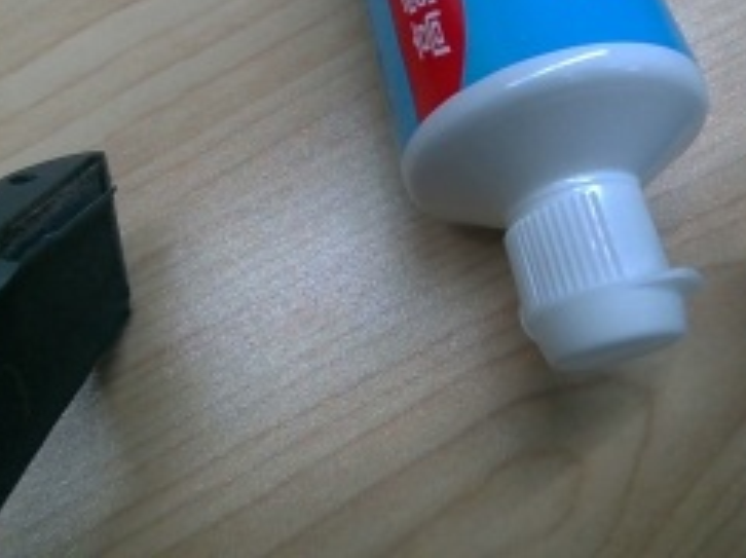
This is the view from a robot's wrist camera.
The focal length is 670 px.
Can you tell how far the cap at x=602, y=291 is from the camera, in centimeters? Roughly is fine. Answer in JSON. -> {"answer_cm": 7}
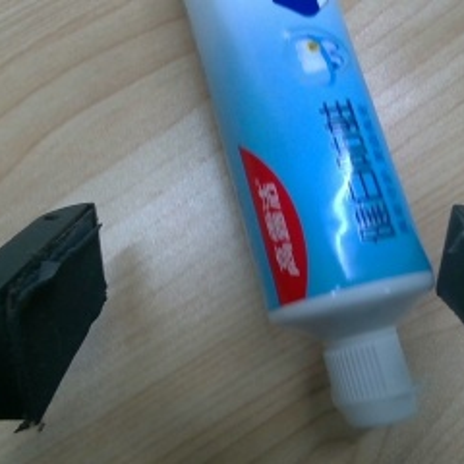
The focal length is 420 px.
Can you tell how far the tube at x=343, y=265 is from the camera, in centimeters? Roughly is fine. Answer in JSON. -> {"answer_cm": 8}
